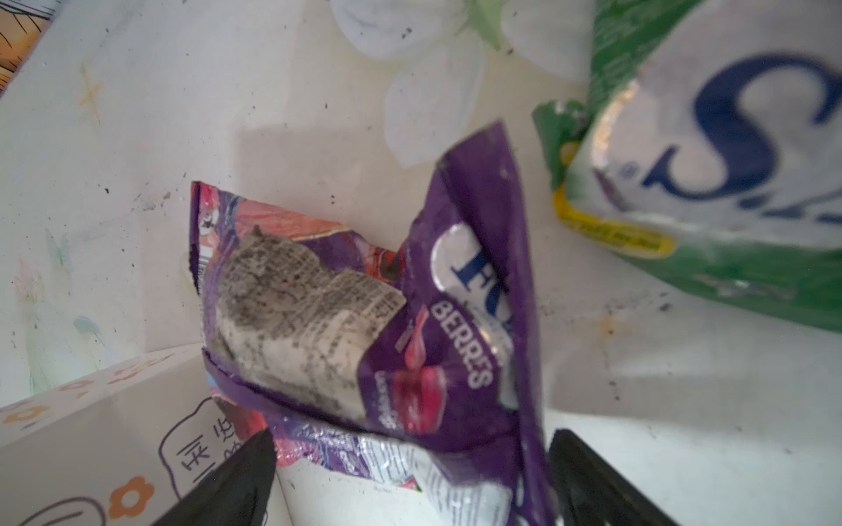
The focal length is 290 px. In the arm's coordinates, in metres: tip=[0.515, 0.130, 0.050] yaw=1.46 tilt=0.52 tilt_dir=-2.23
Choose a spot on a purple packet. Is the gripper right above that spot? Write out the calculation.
Purple packet: at (378, 349)
Going straight down, the gripper lands at: (444, 391)
Error right in the image ~ 0.003 m
Error up in the image ~ 0.041 m
Image right, in the arm's axes = (cos(yaw), sin(yaw)) = (cos(1.46), sin(1.46)) = (0.111, 0.994)
Image up, in the arm's axes = (-sin(yaw), cos(yaw)) = (-0.994, 0.111)
Move = error right * image right + error up * image up = 0.003 * (0.111, 0.994) + 0.041 * (-0.994, 0.111) = (-0.040, 0.008) m
New position = tip + move = (0.515, 0.130) + (-0.040, 0.008) = (0.475, 0.138) m
Length of the move = sqrt((-0.040)**2 + 0.008**2) = 0.041 m
Lined up (within 0.02 m)? 0.041 >= 0.02, so no
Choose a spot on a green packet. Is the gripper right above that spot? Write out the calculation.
Green packet: at (694, 161)
Going straight down, the gripper lands at: (444, 391)
Error right in the image ~ 0.055 m
Error up in the image ~ 0.076 m
Image right, in the arm's axes = (cos(yaw), sin(yaw)) = (cos(1.46), sin(1.46)) = (0.111, 0.994)
Image up, in the arm's axes = (-sin(yaw), cos(yaw)) = (-0.994, 0.111)
Move = error right * image right + error up * image up = 0.055 * (0.111, 0.994) + 0.076 * (-0.994, 0.111) = (-0.069, 0.063) m
New position = tip + move = (0.515, 0.130) + (-0.069, 0.063) = (0.446, 0.193) m
Length of the move = sqrt((-0.069)**2 + 0.063**2) = 0.093 m
Lined up (within 0.02 m)? 0.093 >= 0.02, so no
